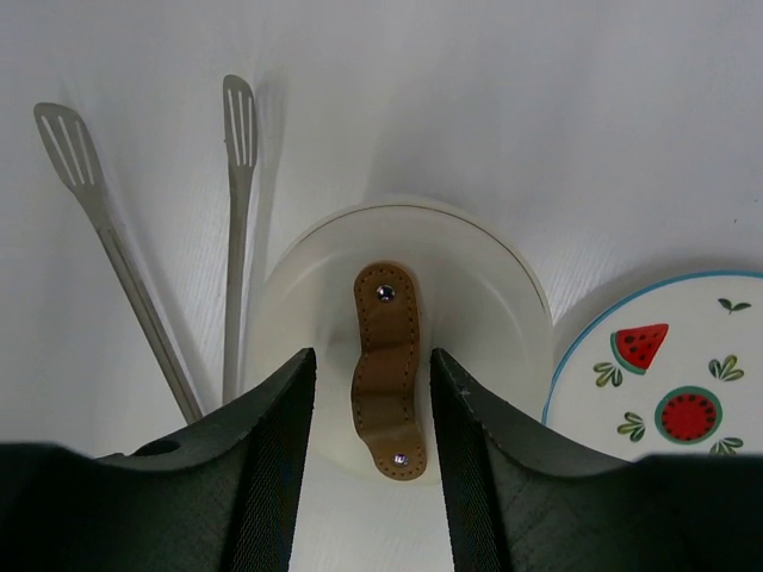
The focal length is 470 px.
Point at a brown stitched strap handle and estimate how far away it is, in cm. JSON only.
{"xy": [385, 288], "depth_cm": 13.8}
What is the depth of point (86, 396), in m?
0.368
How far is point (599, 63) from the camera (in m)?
0.279
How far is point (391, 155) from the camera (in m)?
0.305
